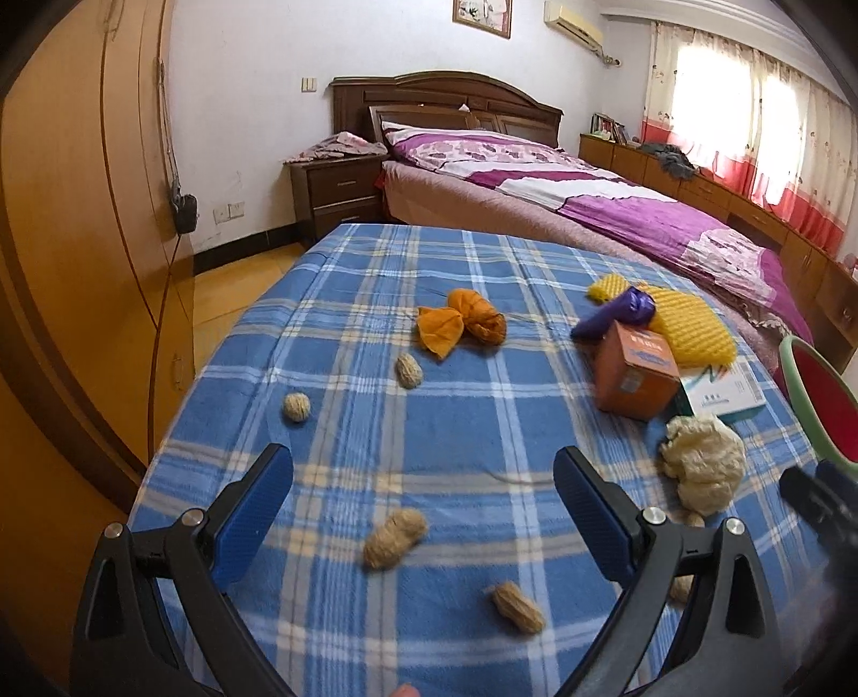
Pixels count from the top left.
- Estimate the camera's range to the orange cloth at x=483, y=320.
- 232 millimetres
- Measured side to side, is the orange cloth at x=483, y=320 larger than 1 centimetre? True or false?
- True
